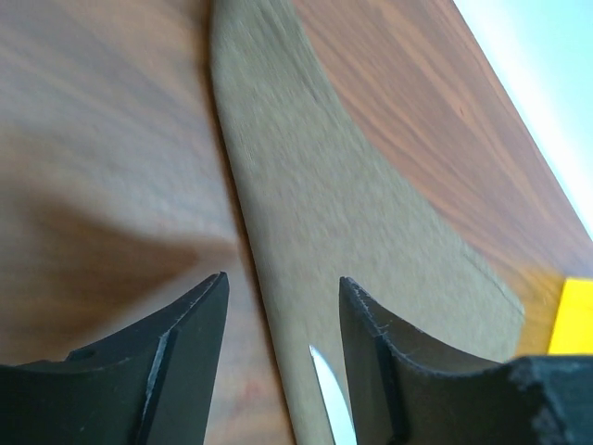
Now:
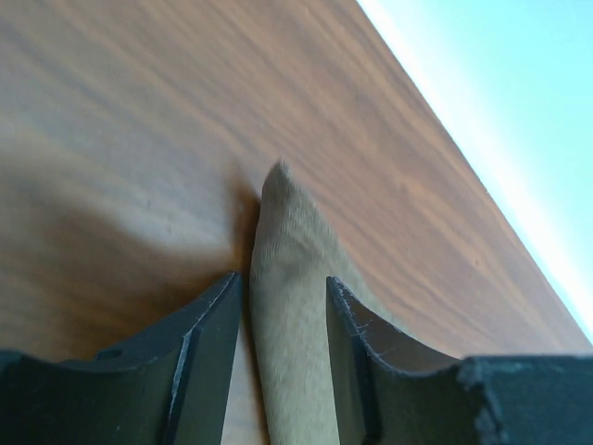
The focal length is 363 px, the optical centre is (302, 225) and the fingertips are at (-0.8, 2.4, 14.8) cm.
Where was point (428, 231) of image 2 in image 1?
[407, 65]
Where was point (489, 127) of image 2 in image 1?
out of view
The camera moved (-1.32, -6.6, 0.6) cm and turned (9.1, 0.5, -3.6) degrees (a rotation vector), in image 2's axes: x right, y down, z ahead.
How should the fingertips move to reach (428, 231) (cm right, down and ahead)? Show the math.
Match in image 1: (407, 65)
Lens distortion: small
Corrected for the turn = (407, 65) rotated by (-9.1, -0.5, 3.6) degrees = (406, 136)
Shift in y = 136 - 231 = -95 px
Pixels from centre = 136 - 225 = -89 px
Depth = (focal length * move down - pixels from centre * move ahead) / shift = (363 * (-6.6) - (-89) * 0.6) / (-95) = (-2395.8 - (-53.4)) / (-95) = -2342.4 / (-95) = 24.7 cm
Right of the camera = (x - centre x) * depth / focal length = (428 - 302) * 24.7 / 363 = 8.6 cm
Down from the camera = (y - centre y) * depth / focal length = (231 - 225) * 24.7 / 363 = 0.4 cm
Offset = (right, down, depth) - fingertips = (8.6, 0.4, 24.7) - (-0.8, 2.4, 14.8) = (9.4, -2.0, 9.9) cm
If I closed now, would that point be between the fingertips? no
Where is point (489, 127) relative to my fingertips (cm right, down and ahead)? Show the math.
Match in image 1: out of view, so can't triangulate
Estimated depth ≈ 27.0 cm
Right of the camera ≈ 14.1 cm
Down from the camera ≈ -7.4 cm
Offset = (right, down, depth) - fingertips = (14.1, -7.4, 27.0) - (-0.8, 2.4, 14.8) = (14.9, -9.8, 12.2) cm
If I closed now, would that point be between the fingertips? no
